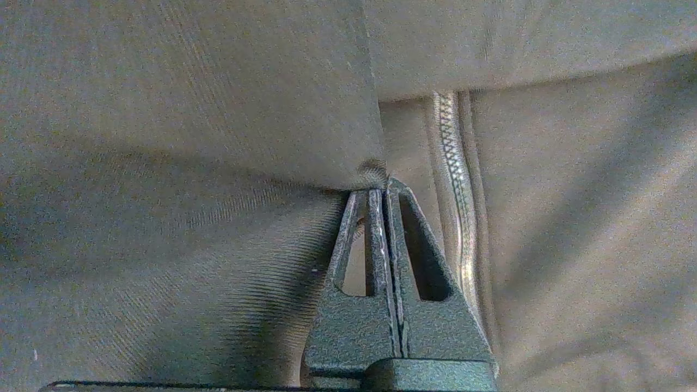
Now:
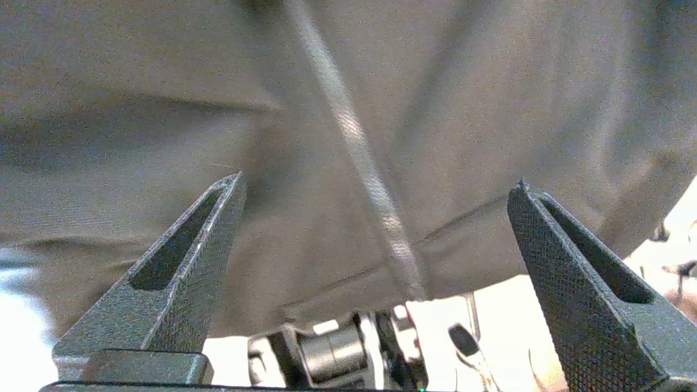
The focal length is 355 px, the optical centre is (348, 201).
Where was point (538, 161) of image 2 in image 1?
[634, 310]
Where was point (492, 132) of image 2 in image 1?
[601, 274]
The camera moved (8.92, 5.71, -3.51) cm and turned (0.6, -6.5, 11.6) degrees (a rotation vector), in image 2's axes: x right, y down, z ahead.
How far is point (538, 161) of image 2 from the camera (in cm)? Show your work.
Same point in image 1: (634, 310)
Lens distortion: small
Corrected for the turn = (634, 310) rotated by (-0.6, 6.5, -11.6) degrees = (727, 255)
Parallax in x = 727 - 538 = 189 px
Pixels from centre = 727 - 348 = 379 px
Depth = (focal length × move right - pixels from centre × move ahead) / parallax = (355 × 8.92 - 379 × (-3.51)) / 189 = (3166.6 - (-1330.29)) / 189 = 4496.89 / 189 = 23.8 cm
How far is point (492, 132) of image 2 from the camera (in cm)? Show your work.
Same point in image 1: (601, 274)
Lens distortion: small
Corrected for the turn = (601, 274) rotated by (-0.6, 6.5, -11.6) degrees = (679, 223)
Parallax in x = 679 - 492 = 187 px
Pixels from centre = 679 - 348 = 331 px
Depth = (focal length × move right - pixels from centre × move ahead) / parallax = (355 × 8.92 - 331 × (-3.51)) / 187 = (3166.6 - (-1161.81)) / 187 = 4328.41 / 187 = 23.1 cm
